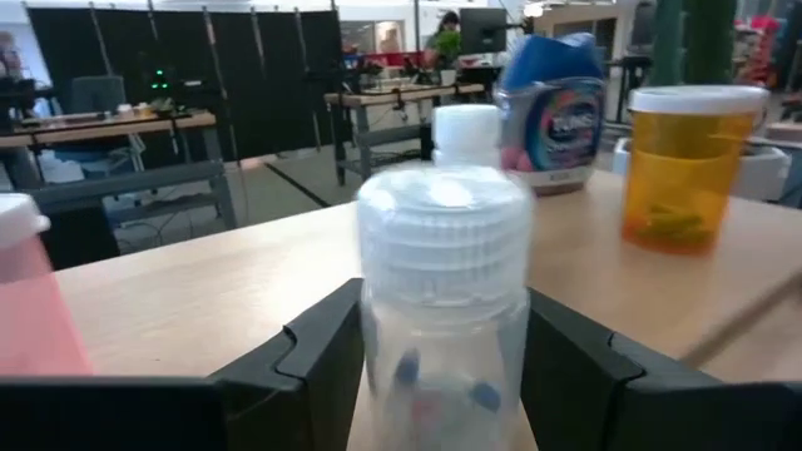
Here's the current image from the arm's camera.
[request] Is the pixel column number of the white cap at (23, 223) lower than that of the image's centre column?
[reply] yes
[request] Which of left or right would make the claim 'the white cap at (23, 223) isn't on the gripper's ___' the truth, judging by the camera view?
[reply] right
